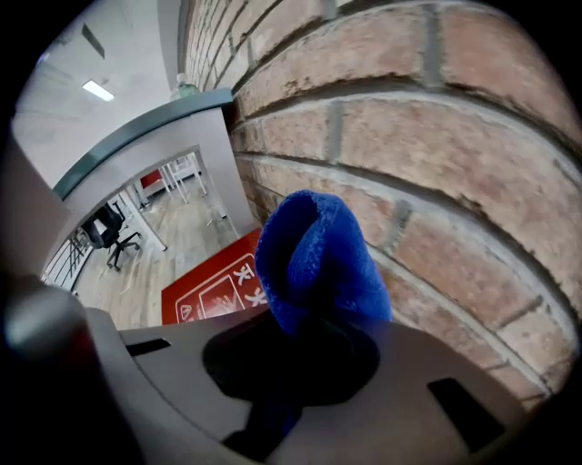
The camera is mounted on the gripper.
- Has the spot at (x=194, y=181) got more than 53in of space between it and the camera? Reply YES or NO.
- YES
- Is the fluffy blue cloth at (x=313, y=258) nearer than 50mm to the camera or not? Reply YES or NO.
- NO
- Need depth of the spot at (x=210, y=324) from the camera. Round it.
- It's roughly 6cm from the lens.
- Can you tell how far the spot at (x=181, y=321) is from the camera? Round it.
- Somewhere near 12cm.
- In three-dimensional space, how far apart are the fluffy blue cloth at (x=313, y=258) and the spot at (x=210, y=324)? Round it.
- The distance is about 7cm.
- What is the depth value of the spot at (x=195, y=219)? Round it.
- About 144cm from the camera.
